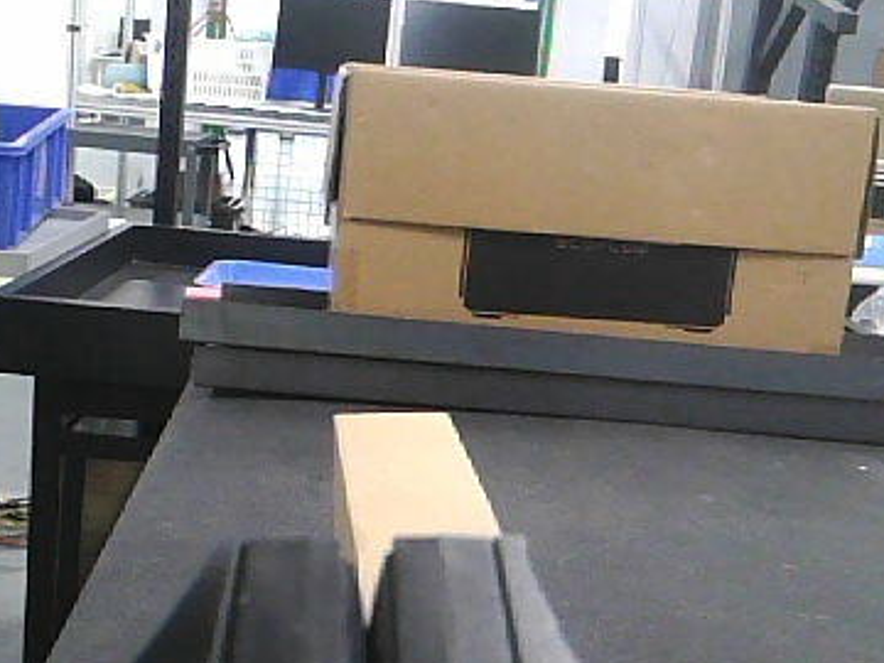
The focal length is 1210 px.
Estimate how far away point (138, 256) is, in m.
2.05
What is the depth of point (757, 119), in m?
1.06
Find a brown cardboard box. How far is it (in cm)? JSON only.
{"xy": [573, 207], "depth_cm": 108.2}
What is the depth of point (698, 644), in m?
0.69
